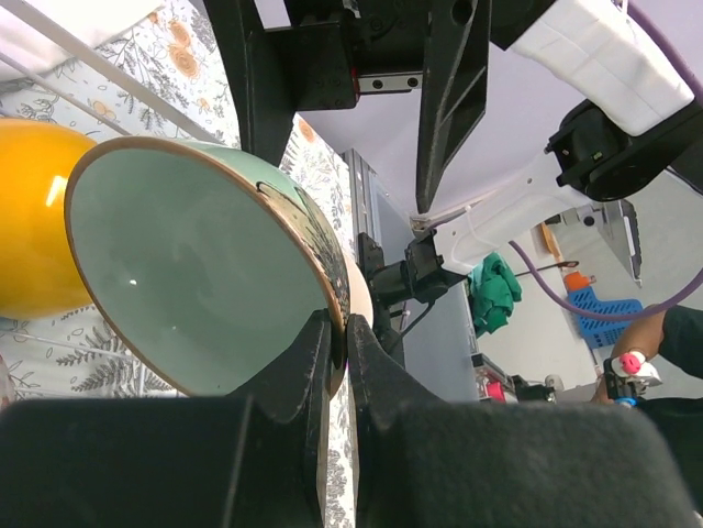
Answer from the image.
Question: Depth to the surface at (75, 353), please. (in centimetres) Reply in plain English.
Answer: About 28.2 cm.

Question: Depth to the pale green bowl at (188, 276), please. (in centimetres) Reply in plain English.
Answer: About 18.0 cm.

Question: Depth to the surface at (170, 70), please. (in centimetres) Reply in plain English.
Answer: About 46.0 cm.

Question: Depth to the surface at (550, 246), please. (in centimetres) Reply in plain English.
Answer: About 262.4 cm.

